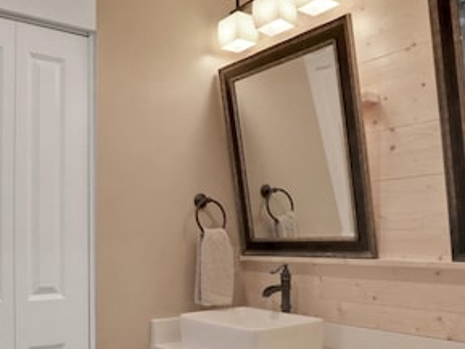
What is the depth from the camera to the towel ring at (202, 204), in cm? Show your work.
Edge pixels: (203, 192), (203, 230)
Physical span parallel to the image plane ≈ 17.3 cm
Span in the image = 230 - 192 = 38 px
Focal length ≈ 520 px
Depth = focal length · physical span / span in the image = 520 · 17.3 / 38 = 236.7 cm
